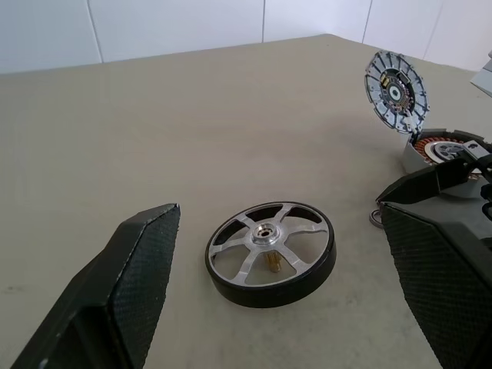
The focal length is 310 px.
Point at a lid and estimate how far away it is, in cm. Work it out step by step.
Position in the image: (395, 90)
Opposite edges: (383, 50), (409, 133)
Apparent size = √((409 - 383)² + (133 - 50)²) = 87 px
Physical size ≈ 8.1 cm
Depth = focal length · physical size / apparent size = 310 · 8.1 / 87 = 28.9 cm
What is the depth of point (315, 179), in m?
0.276
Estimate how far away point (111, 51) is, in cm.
58.1
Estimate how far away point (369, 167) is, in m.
0.295
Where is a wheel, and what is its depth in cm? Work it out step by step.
Position in the image: (265, 226)
Opposite edges: (210, 275), (334, 234)
Apparent size = √((334 - 210)² + (275 - 234)²) = 131 px
Physical size ≈ 7.7 cm
Depth = focal length · physical size / apparent size = 310 · 7.7 / 131 = 18.2 cm
